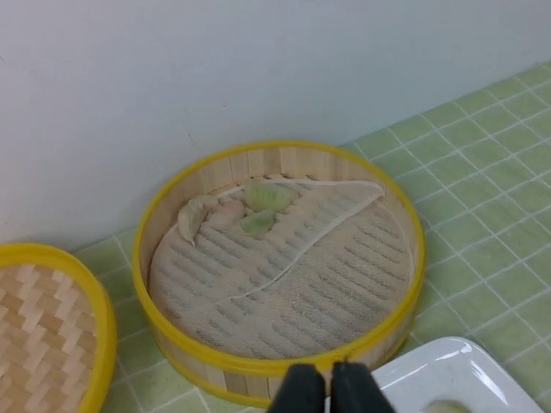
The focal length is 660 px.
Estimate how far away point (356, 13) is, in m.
0.63
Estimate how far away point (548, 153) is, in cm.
74.9
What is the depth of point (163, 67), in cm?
56.4
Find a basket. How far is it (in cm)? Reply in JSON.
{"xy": [240, 377], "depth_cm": 51.9}
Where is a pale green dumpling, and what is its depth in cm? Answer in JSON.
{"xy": [270, 196], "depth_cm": 65.8}
